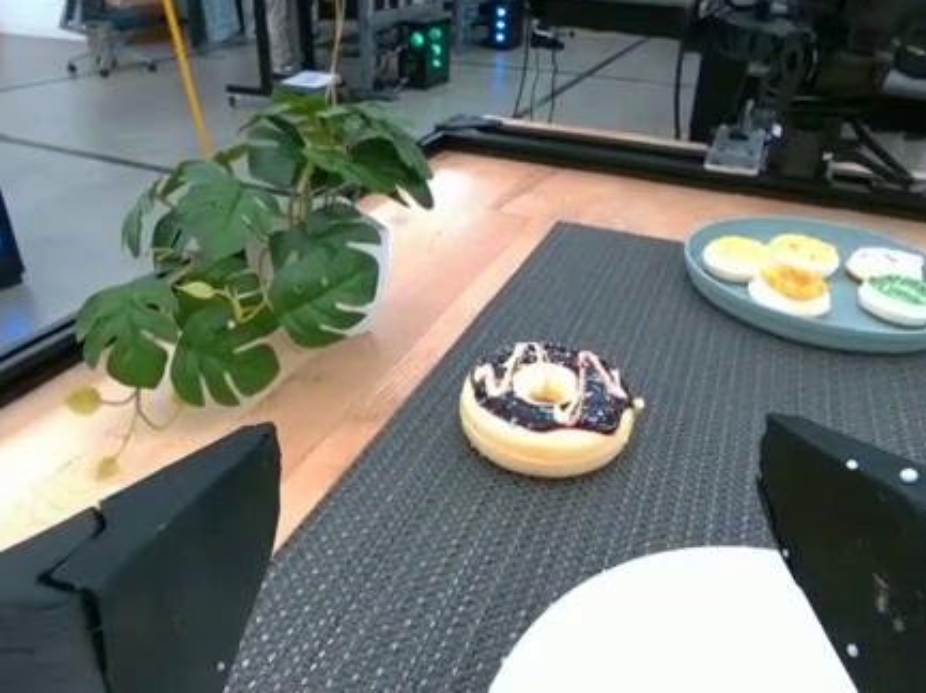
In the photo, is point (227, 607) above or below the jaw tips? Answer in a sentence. Point (227, 607) appears below the jaw tips in the photo.
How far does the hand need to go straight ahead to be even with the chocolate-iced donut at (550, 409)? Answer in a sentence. The axial distance from the jaws to the chocolate-iced donut at (550, 409) is 7.4 inches.
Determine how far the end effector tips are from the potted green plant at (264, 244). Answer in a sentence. The gap from the gripper tips to the potted green plant at (264, 244) is around 10.5 inches.
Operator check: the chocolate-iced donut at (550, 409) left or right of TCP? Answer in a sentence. Measured against the claw, the chocolate-iced donut at (550, 409) lies right.
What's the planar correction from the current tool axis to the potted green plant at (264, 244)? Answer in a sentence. To center the potted green plant at (264, 244) on the tool axis, the gripper moves 4.1 inches to the left and 1.2 inches down.
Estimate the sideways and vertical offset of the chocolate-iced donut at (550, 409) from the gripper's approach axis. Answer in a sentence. The alignment correction needed for the chocolate-iced donut at (550, 409) in the tool frame is 1.4 inches to the right and 3.7 inches down.
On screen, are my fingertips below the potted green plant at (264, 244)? Yes.
